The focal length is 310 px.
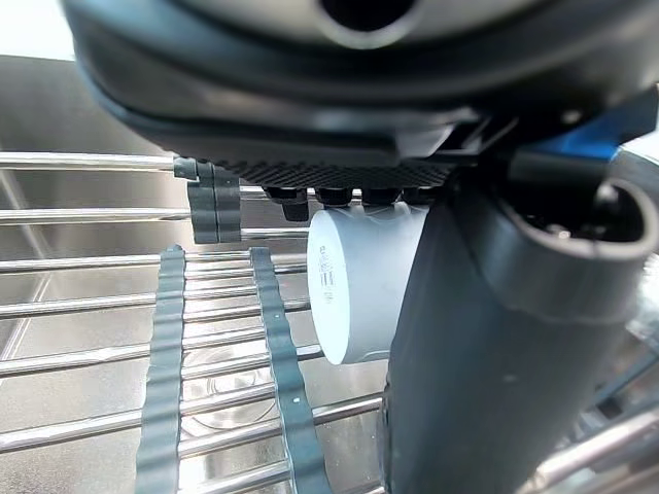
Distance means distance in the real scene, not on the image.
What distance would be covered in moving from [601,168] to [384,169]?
0.038m

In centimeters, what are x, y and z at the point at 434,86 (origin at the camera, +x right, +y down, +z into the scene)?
(1.2, -2.4, 4.1)

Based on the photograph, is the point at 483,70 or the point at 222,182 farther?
the point at 222,182

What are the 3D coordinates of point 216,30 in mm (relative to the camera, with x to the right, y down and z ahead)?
(-16, -28, 37)

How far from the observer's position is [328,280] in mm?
108

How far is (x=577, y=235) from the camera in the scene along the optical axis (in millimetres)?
52

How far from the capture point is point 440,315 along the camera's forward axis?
0.058m

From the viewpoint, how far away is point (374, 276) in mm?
92

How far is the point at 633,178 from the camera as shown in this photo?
156 millimetres

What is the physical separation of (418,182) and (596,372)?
5.0 cm

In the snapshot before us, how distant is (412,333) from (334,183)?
4.2cm

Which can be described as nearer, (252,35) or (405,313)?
(252,35)

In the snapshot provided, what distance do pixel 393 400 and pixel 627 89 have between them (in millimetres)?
74

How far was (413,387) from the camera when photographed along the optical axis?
0.221ft

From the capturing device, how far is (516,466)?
62 mm

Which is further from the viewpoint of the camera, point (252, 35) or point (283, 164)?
point (283, 164)

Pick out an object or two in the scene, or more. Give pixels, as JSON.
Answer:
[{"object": "wire rack", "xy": [94, 355]}]

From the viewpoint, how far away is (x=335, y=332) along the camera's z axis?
10.5 cm
